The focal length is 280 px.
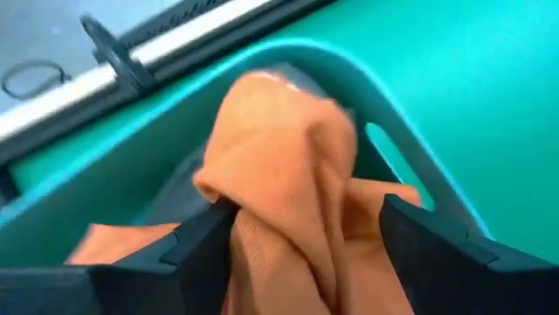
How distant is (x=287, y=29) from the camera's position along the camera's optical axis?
264 mm

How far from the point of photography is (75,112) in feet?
0.802

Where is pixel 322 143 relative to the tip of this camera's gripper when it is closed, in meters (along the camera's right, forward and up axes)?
(0.006, 0.001, 0.025)

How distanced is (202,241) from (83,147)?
248 millimetres

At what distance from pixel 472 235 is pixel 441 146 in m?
0.211

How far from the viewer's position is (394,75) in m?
0.260

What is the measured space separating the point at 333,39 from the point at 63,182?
9.25 inches

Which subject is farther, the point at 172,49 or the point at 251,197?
the point at 172,49

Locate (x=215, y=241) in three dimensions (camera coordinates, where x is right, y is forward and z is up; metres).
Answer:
(-0.018, 0.078, -0.022)

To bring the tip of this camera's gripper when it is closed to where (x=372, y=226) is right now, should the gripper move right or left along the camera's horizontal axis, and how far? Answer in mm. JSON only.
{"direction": "right", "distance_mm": 35}

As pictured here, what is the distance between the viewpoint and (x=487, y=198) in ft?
0.827

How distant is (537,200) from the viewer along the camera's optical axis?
0.818 feet

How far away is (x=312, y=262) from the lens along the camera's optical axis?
0.099 m

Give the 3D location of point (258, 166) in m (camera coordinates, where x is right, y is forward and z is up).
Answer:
(-0.008, 0.096, -0.002)

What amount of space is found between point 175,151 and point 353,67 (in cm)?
10.8

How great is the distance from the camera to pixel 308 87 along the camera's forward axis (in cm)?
14.8

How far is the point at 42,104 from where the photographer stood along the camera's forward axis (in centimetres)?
24.5

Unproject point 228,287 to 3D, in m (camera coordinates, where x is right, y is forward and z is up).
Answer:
(-0.017, 0.091, -0.041)

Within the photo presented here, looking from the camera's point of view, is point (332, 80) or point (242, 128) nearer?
point (242, 128)

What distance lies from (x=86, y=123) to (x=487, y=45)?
37.6 cm

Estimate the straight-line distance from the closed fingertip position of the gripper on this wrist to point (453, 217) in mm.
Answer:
95

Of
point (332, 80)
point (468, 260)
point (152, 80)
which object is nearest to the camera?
point (468, 260)

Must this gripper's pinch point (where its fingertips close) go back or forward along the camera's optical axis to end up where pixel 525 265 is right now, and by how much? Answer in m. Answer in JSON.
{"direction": "back", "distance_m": 0.053}

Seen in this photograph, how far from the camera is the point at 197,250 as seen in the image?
0.217 feet

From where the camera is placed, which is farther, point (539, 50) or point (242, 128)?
point (539, 50)

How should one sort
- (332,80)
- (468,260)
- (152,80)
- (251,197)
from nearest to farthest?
(468,260) < (251,197) < (332,80) < (152,80)

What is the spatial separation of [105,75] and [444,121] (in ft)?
0.995
